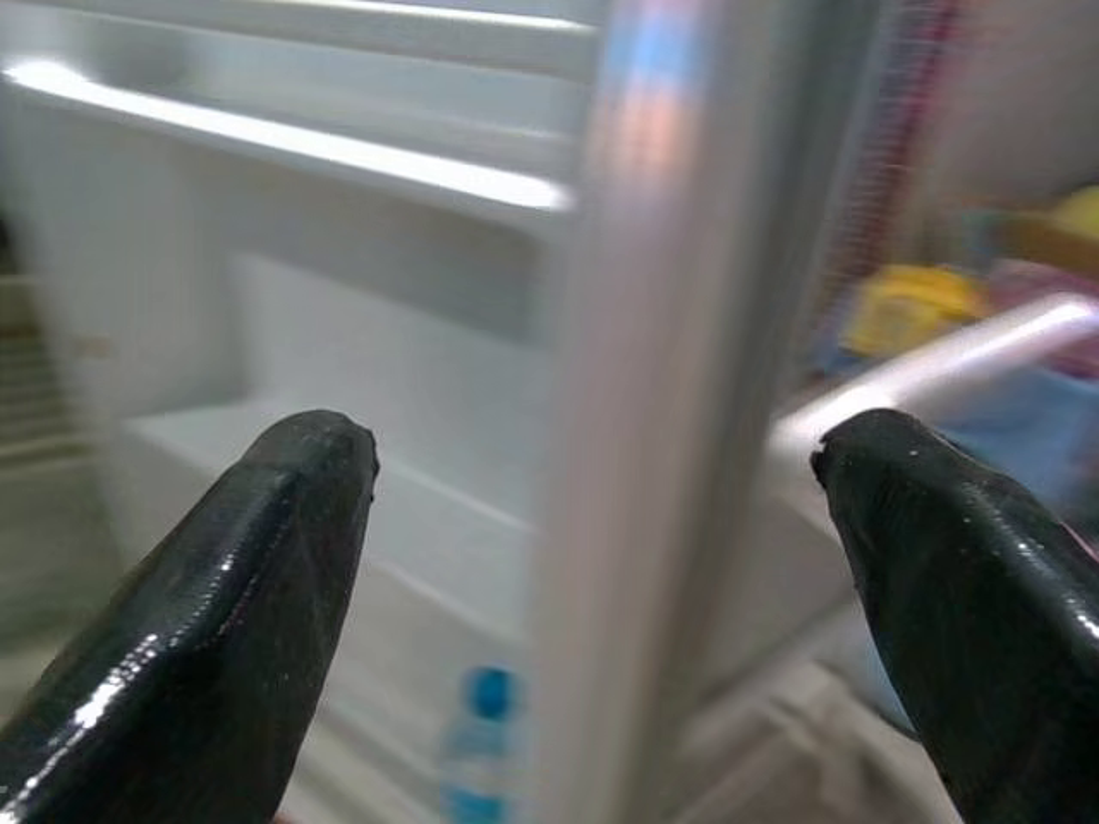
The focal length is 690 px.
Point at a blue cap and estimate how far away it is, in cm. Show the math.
Position in the image: (490, 687)
Edges: (490, 668), (490, 718)
Apparent size = 718 - 668 = 50 px
Physical size ~ 2.9 cm
Distance = focal length * physical size / apparent size = 690 * 2.9 / 50 = 40.0 cm
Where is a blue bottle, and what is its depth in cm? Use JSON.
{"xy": [474, 764], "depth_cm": 43.6}
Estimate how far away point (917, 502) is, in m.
0.077
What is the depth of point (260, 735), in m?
0.066
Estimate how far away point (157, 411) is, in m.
0.467
